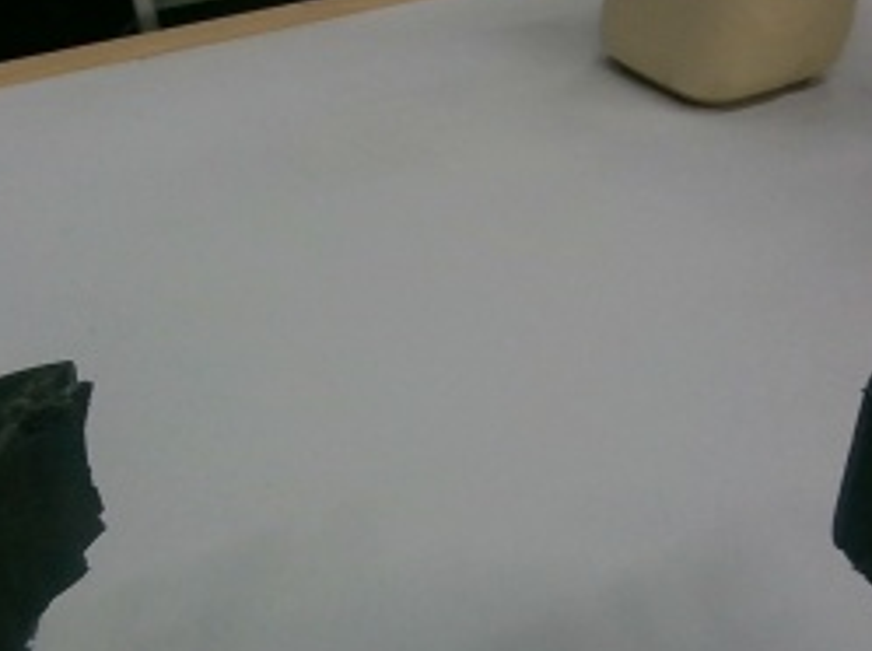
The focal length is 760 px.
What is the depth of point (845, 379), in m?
0.196
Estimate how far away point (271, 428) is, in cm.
19.3
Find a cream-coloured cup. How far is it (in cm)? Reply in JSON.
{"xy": [723, 15], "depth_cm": 28.2}
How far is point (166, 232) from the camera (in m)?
0.262
